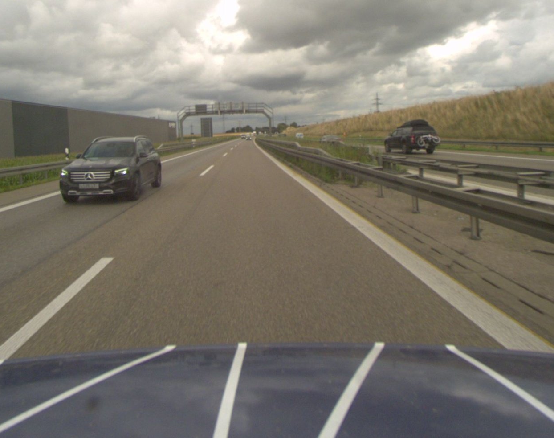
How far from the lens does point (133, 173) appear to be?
980 cm

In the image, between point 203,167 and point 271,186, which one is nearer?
point 271,186

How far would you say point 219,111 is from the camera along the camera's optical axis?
60383mm

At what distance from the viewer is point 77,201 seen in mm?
10140

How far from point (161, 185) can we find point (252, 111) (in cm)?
4976

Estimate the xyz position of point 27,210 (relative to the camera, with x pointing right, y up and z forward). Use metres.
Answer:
(-6.28, 0.20, 9.77)

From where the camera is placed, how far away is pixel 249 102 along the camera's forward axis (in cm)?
5997

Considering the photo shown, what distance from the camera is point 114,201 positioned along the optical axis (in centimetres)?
1094

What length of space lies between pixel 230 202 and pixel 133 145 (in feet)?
11.0

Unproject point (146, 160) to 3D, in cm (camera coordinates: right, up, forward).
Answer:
(-363, 159, 1079)

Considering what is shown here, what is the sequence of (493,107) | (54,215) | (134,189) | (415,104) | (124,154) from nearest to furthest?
1. (54,215)
2. (134,189)
3. (124,154)
4. (493,107)
5. (415,104)

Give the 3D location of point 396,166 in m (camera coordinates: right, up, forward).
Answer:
(3.69, 1.70, 13.15)

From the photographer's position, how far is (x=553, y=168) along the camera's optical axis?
15852 millimetres

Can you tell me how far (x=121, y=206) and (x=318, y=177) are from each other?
25.2 ft

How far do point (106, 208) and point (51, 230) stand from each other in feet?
7.60

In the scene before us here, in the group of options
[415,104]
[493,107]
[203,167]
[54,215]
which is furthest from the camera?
[415,104]

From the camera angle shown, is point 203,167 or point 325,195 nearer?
point 325,195

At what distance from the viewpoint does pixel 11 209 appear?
1005 centimetres

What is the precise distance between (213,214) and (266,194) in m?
2.90

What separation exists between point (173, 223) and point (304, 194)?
433 centimetres

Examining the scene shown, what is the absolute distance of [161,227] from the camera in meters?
7.70

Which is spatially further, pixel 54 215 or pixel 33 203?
pixel 33 203

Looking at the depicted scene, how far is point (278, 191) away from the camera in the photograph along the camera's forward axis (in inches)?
477
